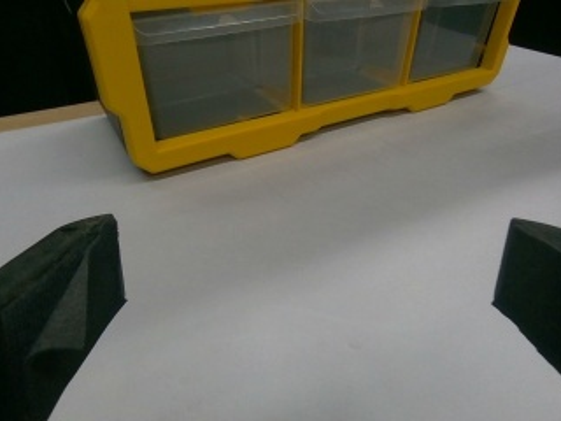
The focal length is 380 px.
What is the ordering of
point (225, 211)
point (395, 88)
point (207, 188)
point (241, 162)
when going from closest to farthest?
point (225, 211) → point (207, 188) → point (241, 162) → point (395, 88)

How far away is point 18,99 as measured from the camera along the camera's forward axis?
1.27 meters

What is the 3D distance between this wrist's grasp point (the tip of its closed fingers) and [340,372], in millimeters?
77

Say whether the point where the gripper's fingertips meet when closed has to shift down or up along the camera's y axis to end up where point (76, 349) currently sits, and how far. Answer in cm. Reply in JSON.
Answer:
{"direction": "down", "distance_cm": 1.9}

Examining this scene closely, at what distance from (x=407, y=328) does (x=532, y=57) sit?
1.792 ft

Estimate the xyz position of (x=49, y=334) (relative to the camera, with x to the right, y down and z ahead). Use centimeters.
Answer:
(-3.9, 2.1, 6.3)

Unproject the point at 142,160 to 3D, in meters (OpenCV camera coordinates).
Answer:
(-0.096, -0.035, 0.261)

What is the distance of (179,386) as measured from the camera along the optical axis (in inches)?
5.97

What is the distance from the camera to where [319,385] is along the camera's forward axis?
0.15 meters

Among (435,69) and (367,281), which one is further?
(435,69)

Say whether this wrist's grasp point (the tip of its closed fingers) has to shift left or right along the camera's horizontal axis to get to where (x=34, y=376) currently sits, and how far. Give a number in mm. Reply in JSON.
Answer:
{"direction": "left", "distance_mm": 46}

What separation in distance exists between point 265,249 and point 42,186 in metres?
0.17

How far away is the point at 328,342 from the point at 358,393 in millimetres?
25

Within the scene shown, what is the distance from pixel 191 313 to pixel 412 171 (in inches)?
7.78

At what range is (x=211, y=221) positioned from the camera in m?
0.24

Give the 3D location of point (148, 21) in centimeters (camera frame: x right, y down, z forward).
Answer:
(-7.8, -11.1, 22.0)

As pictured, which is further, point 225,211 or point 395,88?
point 395,88

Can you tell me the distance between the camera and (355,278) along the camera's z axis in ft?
0.66

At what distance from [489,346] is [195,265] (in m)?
0.15

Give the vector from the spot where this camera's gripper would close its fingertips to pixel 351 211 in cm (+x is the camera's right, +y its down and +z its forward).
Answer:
(4.0, -0.7, 13.6)

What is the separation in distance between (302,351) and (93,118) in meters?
0.32

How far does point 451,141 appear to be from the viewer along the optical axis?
0.34 meters

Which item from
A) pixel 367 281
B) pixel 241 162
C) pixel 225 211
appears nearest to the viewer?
pixel 367 281

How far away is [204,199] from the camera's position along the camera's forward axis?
25.8 centimetres

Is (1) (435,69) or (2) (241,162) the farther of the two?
(1) (435,69)

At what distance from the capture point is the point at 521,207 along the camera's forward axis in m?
0.26

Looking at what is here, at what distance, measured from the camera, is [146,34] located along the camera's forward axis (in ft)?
0.73
